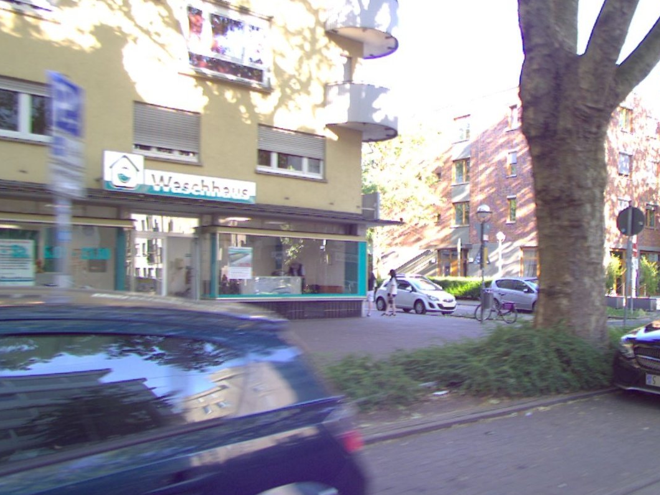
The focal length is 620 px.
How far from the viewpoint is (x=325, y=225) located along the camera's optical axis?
2112 centimetres

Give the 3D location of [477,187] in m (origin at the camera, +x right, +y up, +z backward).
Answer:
(10.38, 4.04, -42.97)

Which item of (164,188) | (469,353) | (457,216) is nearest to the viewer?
(469,353)

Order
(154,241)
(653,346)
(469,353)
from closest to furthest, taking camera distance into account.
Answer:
(653,346) < (469,353) < (154,241)

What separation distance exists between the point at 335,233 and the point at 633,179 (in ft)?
97.5

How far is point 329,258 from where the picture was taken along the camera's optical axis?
68.6 feet

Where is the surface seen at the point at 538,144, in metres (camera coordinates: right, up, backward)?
(2.80, 1.32, -8.19)

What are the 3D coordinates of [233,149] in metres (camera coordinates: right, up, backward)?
(-2.65, 2.59, -17.39)

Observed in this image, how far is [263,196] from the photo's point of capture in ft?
58.5

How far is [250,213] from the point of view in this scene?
1799cm

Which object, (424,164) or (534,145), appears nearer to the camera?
(534,145)

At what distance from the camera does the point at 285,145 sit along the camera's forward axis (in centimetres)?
1846

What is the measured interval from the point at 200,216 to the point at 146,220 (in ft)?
5.45

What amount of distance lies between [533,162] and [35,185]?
11142mm

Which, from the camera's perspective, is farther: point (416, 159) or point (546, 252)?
point (416, 159)

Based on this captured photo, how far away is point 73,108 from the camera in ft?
16.6

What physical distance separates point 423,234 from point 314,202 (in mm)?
29514

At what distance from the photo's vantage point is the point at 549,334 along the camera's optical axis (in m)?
7.83

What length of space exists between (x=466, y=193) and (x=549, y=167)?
36.5 m

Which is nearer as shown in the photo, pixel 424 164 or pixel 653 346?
pixel 653 346

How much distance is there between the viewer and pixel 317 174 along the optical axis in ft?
62.6

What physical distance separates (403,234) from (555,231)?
41061 millimetres

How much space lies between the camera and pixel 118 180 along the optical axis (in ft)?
48.3
